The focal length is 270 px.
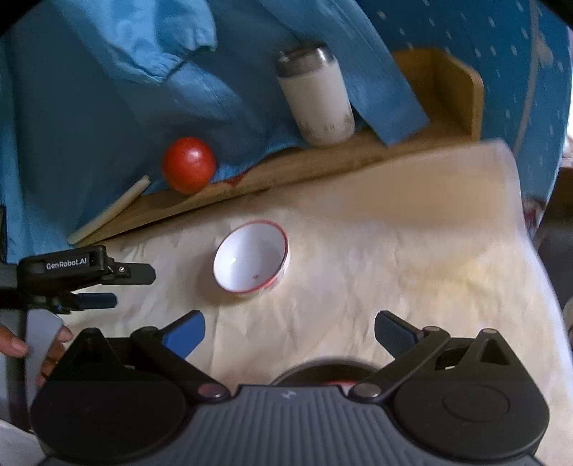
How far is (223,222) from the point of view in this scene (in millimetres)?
360

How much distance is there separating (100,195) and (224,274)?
1.012 ft

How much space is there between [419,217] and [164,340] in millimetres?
260

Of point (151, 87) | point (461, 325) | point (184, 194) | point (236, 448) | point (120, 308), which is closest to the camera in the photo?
point (236, 448)

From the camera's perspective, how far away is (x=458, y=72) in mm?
186

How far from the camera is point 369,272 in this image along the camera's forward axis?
25.2cm

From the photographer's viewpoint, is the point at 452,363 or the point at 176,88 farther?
the point at 176,88

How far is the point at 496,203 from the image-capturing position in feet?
0.684

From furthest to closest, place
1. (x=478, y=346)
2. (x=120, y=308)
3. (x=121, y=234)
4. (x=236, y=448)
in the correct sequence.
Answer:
1. (x=121, y=234)
2. (x=120, y=308)
3. (x=478, y=346)
4. (x=236, y=448)

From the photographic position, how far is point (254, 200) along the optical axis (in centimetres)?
35.3

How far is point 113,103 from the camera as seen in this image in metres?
0.261

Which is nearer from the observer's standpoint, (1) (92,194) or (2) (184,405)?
(2) (184,405)

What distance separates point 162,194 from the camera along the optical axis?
1.184 ft

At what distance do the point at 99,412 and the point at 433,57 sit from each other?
39.5cm

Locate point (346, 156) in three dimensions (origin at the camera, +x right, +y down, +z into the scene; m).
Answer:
(0.060, -0.098, 0.265)

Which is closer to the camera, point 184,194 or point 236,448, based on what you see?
point 236,448

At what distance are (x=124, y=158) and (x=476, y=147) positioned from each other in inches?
18.35

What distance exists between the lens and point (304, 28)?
0.662 feet

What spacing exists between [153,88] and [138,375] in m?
0.301

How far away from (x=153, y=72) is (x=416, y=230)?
0.287m

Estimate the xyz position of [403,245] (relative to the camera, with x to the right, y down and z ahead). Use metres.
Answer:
(0.117, -0.004, 0.255)

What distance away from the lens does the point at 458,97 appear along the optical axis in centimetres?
21.0

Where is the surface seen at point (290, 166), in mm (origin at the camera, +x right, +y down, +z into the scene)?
(2, -91, 286)
